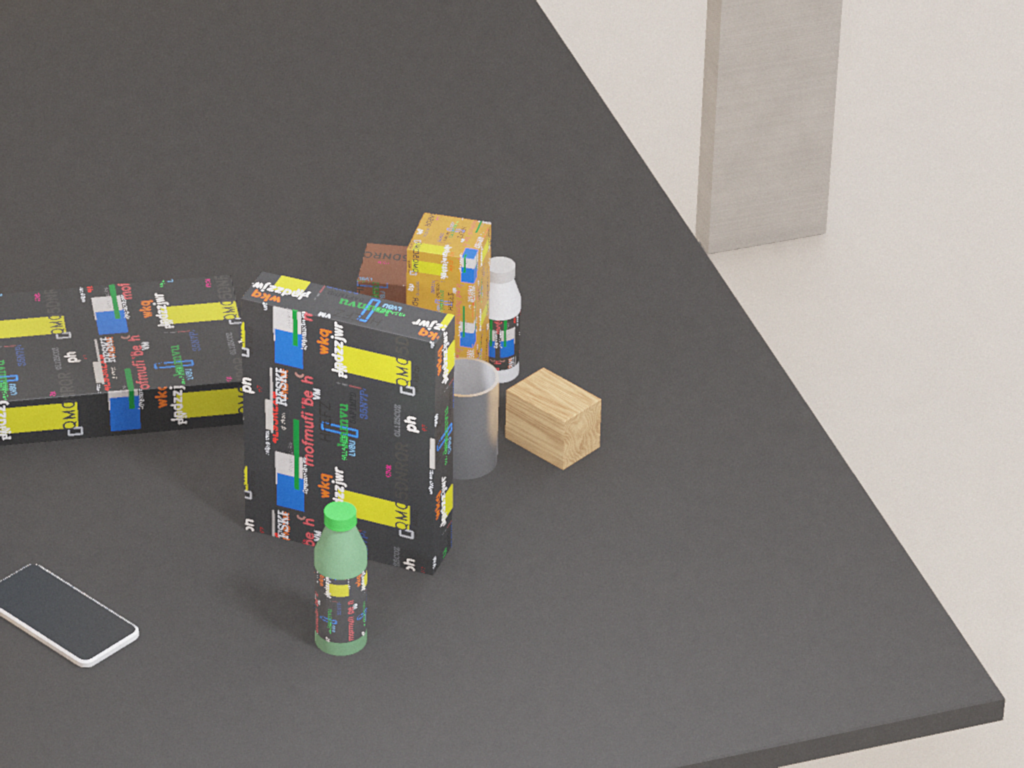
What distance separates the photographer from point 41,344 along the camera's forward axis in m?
4.51

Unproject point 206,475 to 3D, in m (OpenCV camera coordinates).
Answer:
(-0.306, 0.092, 4.424)

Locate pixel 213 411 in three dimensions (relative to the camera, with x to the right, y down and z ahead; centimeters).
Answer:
(-30.3, 2.8, 448.0)

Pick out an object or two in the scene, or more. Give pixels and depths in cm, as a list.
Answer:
- bottle (504, 319): 452.0 cm

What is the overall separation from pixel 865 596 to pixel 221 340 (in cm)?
72.7

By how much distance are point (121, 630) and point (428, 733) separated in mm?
324

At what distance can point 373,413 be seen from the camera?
4211mm

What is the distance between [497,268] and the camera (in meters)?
4.50

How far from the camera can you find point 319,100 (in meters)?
5.01

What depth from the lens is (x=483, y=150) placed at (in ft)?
16.18

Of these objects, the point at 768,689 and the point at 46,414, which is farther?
the point at 46,414

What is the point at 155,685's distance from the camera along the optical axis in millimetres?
4152

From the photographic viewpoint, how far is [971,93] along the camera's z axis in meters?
6.75

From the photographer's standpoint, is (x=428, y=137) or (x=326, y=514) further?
(x=428, y=137)

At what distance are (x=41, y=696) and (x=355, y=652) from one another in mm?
301

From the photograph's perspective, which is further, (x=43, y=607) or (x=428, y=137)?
(x=428, y=137)

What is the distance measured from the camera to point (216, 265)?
4732 mm

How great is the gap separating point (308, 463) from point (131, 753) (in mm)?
367
